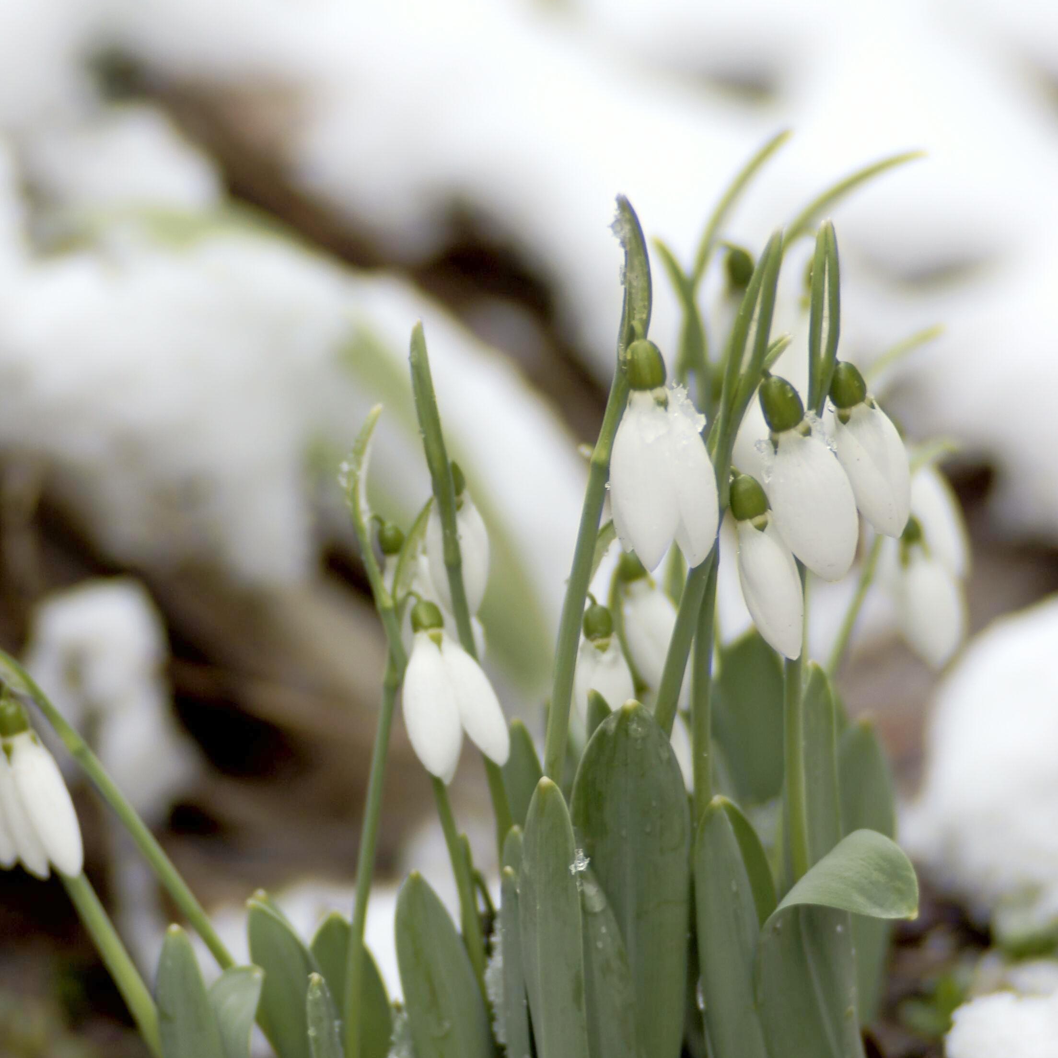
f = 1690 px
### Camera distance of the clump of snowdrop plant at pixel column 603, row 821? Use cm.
20.2 centimeters or so.

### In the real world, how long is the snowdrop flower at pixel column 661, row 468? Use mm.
I'd say 23 millimeters.

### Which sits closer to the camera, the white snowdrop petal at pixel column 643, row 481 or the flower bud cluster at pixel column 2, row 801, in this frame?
The white snowdrop petal, it seems.

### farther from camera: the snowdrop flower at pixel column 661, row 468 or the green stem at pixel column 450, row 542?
The green stem is farther.

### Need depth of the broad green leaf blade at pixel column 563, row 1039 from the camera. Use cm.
The depth is 20.1 centimeters.

